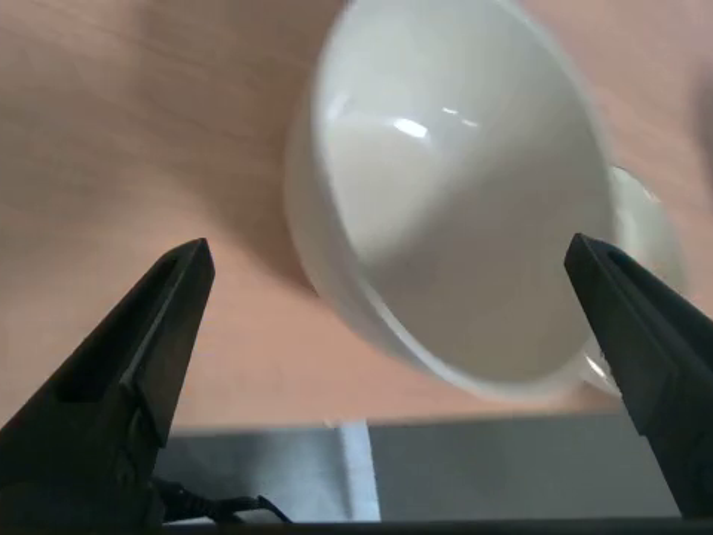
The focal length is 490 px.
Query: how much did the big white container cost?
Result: i can't tell its price from a photo.
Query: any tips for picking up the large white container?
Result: grip it gently but firmly by the rim or side, since it looks smooth and could slip or chip.
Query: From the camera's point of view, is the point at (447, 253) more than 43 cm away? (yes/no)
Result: No.
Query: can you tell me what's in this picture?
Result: a big white glossy bowl or cup sits on a light wood surface between two dark gripper fingers, with another smaller white dish partly hidden behind it and a grey floor below.
